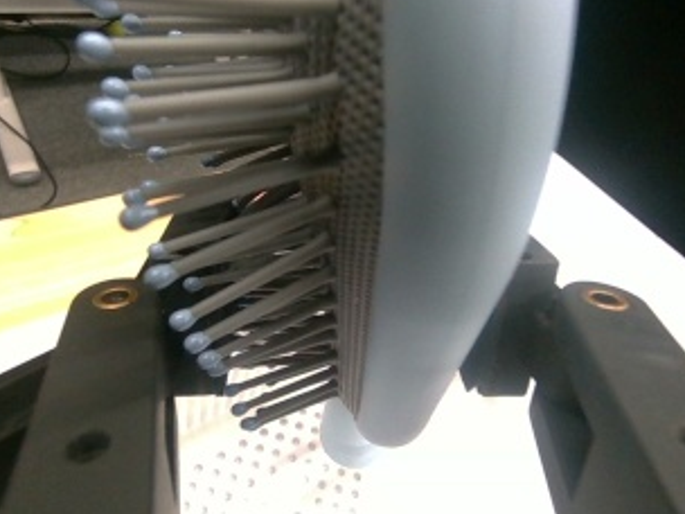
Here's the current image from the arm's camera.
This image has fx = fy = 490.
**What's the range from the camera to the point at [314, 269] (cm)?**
Somewhere near 7.9 cm.

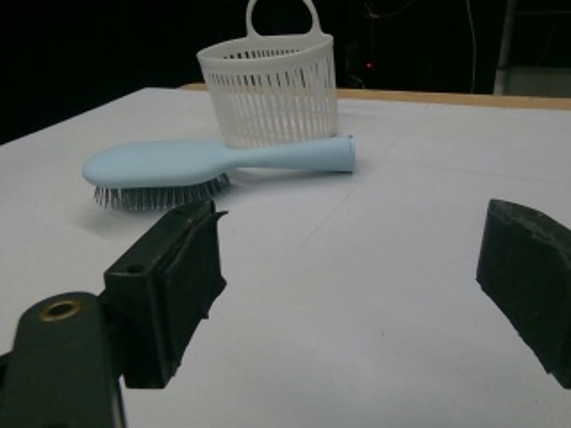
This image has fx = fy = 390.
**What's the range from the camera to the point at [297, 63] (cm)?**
Somewhere near 32.4 cm.

